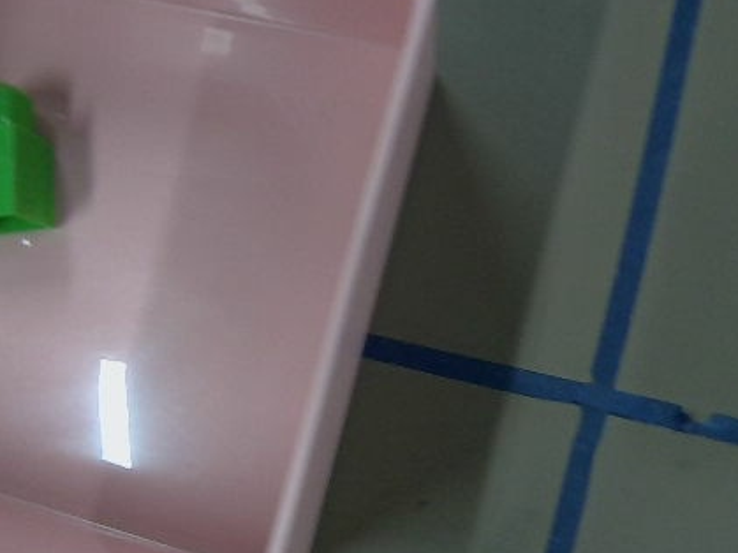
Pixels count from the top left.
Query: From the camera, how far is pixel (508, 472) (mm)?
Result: Roughly 316 millimetres.
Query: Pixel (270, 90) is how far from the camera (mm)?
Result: Roughly 340 millimetres.
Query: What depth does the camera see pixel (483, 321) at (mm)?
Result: Roughly 322 millimetres.
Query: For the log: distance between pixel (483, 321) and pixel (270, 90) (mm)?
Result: Roughly 129 millimetres.
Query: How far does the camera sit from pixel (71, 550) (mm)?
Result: Roughly 311 millimetres.
